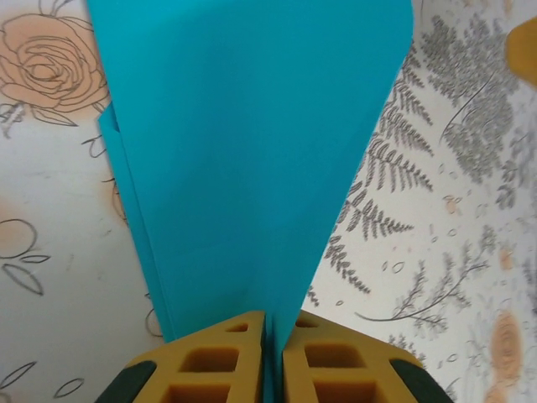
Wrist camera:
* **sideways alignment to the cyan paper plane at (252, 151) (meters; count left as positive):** 0.006
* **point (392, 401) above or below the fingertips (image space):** below
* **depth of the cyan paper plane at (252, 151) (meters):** 0.106
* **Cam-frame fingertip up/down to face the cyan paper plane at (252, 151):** up
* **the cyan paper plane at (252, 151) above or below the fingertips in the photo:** above
